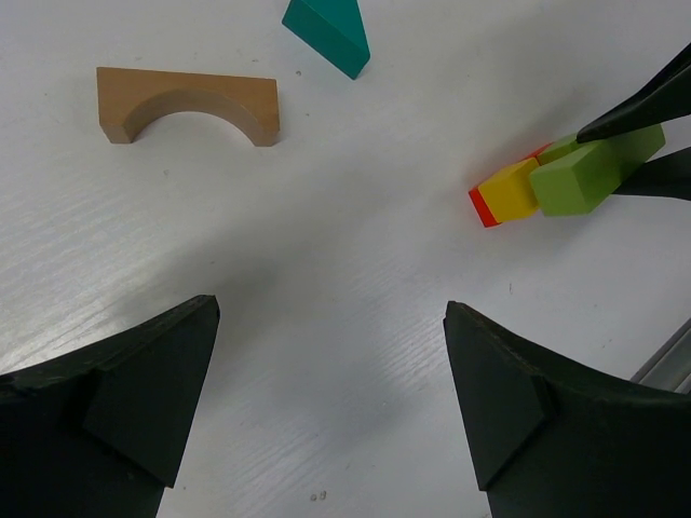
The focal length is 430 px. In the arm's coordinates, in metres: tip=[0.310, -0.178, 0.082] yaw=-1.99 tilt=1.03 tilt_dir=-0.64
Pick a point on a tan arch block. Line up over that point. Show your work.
Tan arch block: pixel (135, 97)
Spot straight below the gripper: (286, 310)
Offset right in the picture ~ -0.073 m
Offset up in the picture ~ 0.087 m
Picture right, in the arm's axes = (cos(yaw), sin(yaw)) = (cos(-1.99), sin(-1.99)) = (-0.407, -0.913)
Picture up, in the arm's axes = (-sin(yaw), cos(yaw)) = (0.913, -0.407)
Move = offset right * picture right + offset up * picture up = -0.073 * (-0.407, -0.913) + 0.087 * (0.913, -0.407) = (0.109, 0.031) m
Goal = tip + move = (0.310, -0.178) + (0.109, 0.031) = (0.419, -0.147) m
Distance to move = sqrt(0.109**2 + 0.031**2) = 0.113 m
Lined up already (within 0.02 m)? 0.113 >= 0.02, so no
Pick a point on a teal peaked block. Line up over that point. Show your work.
Teal peaked block: pixel (327, 24)
Spot straight below the gripper: (286, 310)
Offset right in the picture ~ 0.011 m
Offset up in the picture ~ 0.141 m
Picture right, in the arm's axes = (cos(yaw), sin(yaw)) = (cos(-1.99), sin(-1.99)) = (-0.407, -0.913)
Picture up, in the arm's axes = (-sin(yaw), cos(yaw)) = (0.913, -0.407)
Move = offset right * picture right + offset up * picture up = 0.011 * (-0.407, -0.913) + 0.141 * (0.913, -0.407) = (0.124, -0.067) m
Goal = tip + move = (0.310, -0.178) + (0.124, -0.067) = (0.434, -0.245) m
Distance to move = sqrt(0.124**2 + (-0.067)**2) = 0.141 m
Lined up already (within 0.02 m)? 0.141 >= 0.02, so no
